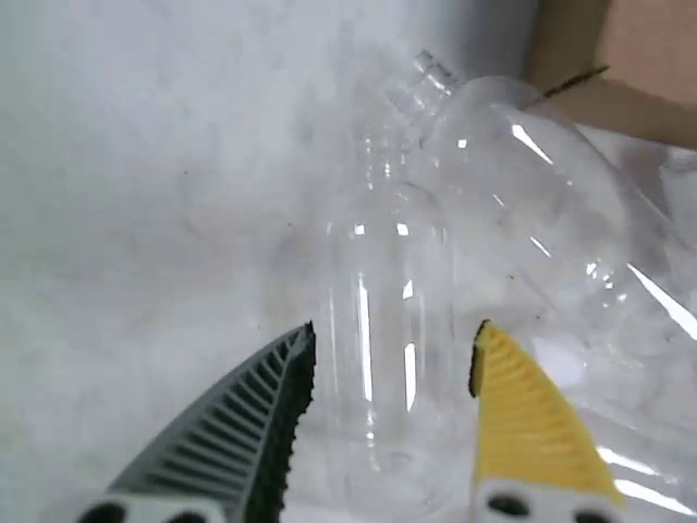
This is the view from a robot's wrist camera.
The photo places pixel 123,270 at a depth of 17.3 cm.
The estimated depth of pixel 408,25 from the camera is 17.3 cm.
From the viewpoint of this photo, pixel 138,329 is 17.5 cm away.
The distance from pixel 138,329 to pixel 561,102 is 16.3 cm.
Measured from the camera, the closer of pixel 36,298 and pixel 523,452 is pixel 523,452.
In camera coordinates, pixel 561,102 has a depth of 15.9 cm.
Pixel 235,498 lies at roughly 7.7 cm from the camera.
